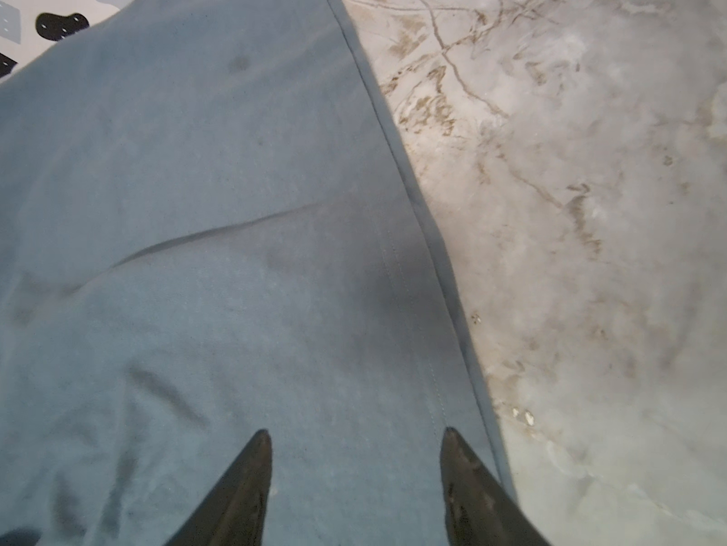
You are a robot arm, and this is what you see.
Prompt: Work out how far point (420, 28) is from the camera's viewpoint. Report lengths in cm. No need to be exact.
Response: 19 cm

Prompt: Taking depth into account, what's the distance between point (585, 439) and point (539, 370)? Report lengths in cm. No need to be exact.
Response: 3 cm

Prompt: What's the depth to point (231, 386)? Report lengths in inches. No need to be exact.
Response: 7 in

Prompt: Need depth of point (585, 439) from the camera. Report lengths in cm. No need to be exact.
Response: 13 cm

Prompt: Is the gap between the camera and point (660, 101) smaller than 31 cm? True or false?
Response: True

